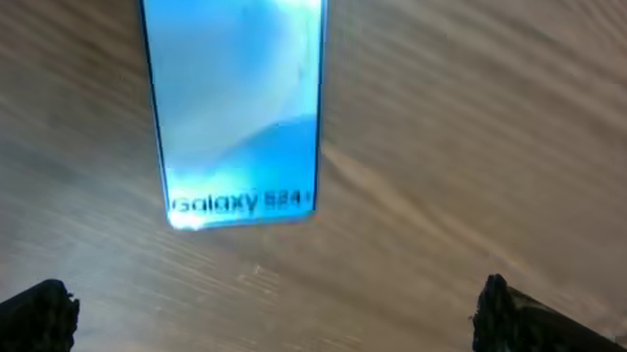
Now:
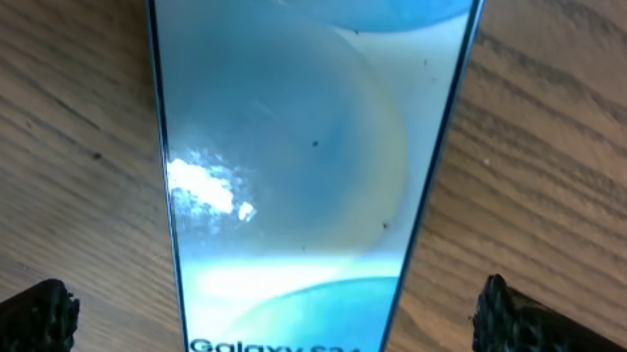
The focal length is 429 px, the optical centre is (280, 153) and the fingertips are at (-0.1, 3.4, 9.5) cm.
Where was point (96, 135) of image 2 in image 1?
[91, 27]
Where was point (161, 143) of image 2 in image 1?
[141, 25]
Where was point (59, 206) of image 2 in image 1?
[62, 93]
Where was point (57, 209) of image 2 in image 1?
[60, 95]
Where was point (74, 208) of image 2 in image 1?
[74, 93]
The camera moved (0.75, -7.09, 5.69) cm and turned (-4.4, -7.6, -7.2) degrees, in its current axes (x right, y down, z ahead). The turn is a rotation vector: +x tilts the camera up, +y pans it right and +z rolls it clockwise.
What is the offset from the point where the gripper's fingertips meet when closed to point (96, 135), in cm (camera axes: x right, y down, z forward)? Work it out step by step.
In image 1: (91, 27)
Lens distortion: small
Without the rotation = (91, 27) rotated by (4.4, 7.6, 7.2) degrees = (170, -22)
Disparity in y = -22 − 135 = -157 px
Pixels from centre = -22 − 153 = -175 px
Depth = (focal length × move down − pixels from centre × move ahead) / disparity = (429 × (-7.09) − (-175) × 5.69) / (-157) = (-3041.61 − (-995.75)) / (-157) = -2045.86 / (-157) = 13.0 cm
Right of the camera = (x − centre x) × depth / focal length = (96 − 280) × 13.0 / 429 = -5.6 cm
Down from the camera = (y − centre y) × depth / focal length = (135 − 153) × 13.0 / 429 = -0.5 cm
Offset = (right, down, depth) − fingertips = (-5.6, -0.5, 13.0) − (-0.1, 3.4, 9.5) = (-5.5, -3.9, 3.5) cm
Between the fingers? no
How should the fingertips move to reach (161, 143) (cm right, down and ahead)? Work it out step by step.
In image 1: (141, 25)
Lens distortion: small
Without the rotation = (141, 25) rotated by (4.4, 7.6, 7.2) degrees = (218, -20)
Disparity in y = -20 − 143 = -163 px
Pixels from centre = -20 − 153 = -173 px
Depth = (focal length × move down − pixels from centre × move ahead) / disparity = (429 × (-7.09) − (-173) × 5.69) / (-163) = (-3041.61 − (-984.37)) / (-163) = -2057.24 / (-163) = 12.6 cm
Right of the camera = (x − centre x) × depth / focal length = (161 − 280) × 12.6 / 429 = -3.5 cm
Down from the camera = (y − centre y) × depth / focal length = (143 − 153) × 12.6 / 429 = -0.3 cm
Offset = (right, down, depth) − fingertips = (-3.5, -0.3, 12.6) − (-0.1, 3.4, 9.5) = (-3.4, -3.7, 3.1) cm
Between the fingers? no
